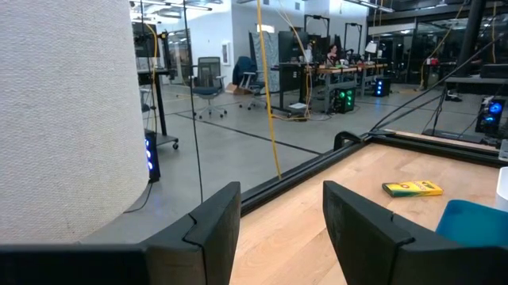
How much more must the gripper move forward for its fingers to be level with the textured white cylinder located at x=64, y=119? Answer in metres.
0.025 m
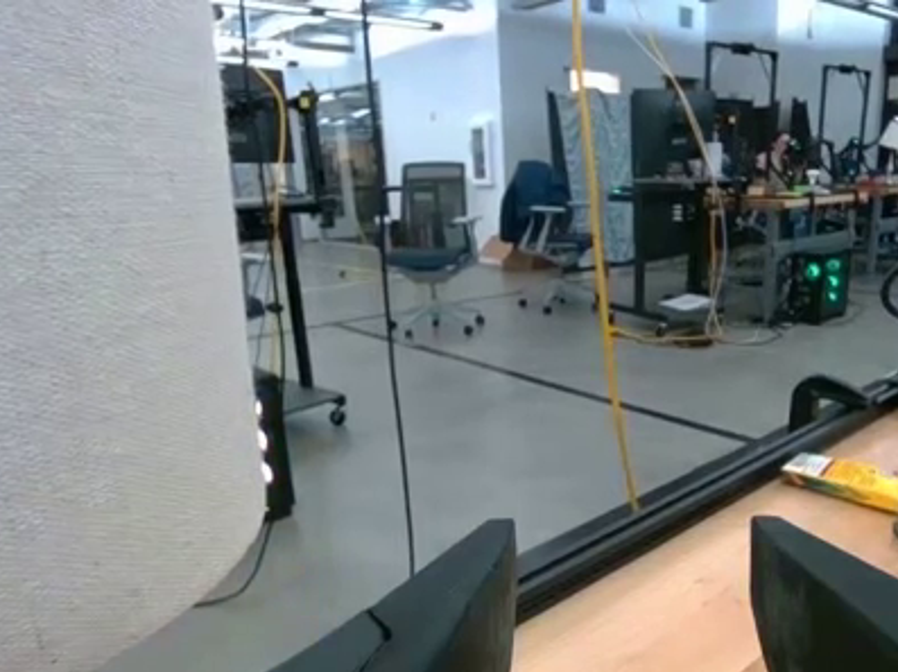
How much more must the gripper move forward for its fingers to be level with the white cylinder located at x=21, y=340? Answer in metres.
0.025 m
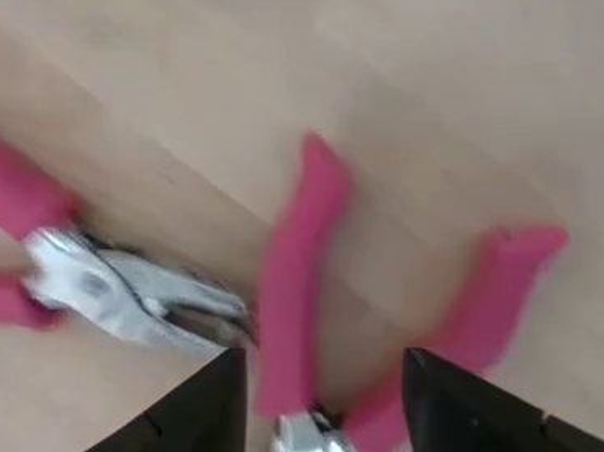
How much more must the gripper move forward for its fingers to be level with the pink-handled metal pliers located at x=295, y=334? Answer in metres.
0.035 m
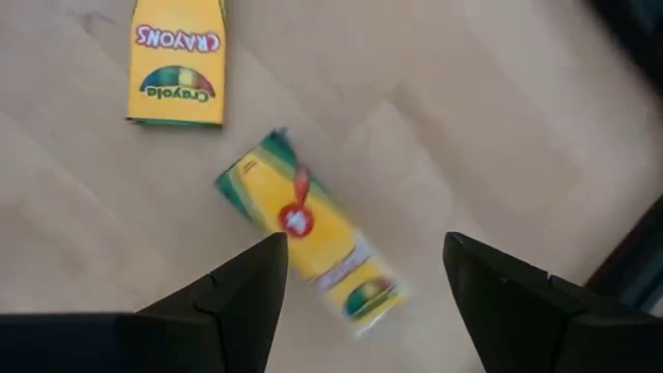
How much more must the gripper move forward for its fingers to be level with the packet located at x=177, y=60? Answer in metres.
0.053 m
